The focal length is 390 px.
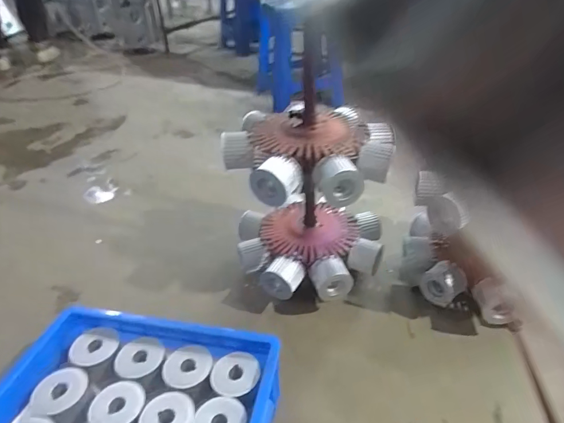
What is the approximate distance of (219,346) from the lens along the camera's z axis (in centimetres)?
67.7

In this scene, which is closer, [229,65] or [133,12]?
[229,65]

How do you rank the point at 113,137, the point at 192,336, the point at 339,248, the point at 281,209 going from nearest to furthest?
the point at 192,336, the point at 339,248, the point at 281,209, the point at 113,137

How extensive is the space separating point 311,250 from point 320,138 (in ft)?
0.862

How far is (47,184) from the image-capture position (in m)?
1.379

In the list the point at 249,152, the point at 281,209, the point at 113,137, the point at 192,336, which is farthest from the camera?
the point at 113,137

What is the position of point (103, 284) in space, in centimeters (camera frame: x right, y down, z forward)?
(-43.1, 17.7, 98.5)

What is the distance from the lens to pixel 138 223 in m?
1.222

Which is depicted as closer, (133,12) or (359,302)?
(359,302)

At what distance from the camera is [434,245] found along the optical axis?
0.859 meters

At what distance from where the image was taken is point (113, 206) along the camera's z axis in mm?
1281

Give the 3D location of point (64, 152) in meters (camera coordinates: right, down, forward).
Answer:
(-0.819, -0.223, 1.559)

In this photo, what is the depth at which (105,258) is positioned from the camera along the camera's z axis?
42.29 inches

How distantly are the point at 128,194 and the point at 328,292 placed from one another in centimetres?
81.5

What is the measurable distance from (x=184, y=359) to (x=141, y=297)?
0.337m

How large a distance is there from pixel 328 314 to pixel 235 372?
29.9 centimetres

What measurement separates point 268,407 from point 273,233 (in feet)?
1.356

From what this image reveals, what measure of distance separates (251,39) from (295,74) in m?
0.833

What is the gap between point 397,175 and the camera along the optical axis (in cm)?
124.6

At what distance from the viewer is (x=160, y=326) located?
69.7 cm

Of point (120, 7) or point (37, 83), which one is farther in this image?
point (120, 7)

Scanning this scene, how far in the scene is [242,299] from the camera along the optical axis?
3.031 ft

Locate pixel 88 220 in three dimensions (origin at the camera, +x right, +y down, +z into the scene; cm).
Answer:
(-57.8, 3.0, 122.8)
